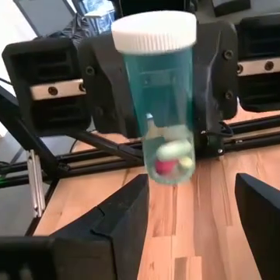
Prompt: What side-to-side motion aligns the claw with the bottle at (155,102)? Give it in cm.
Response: 1.7 centimeters to the left

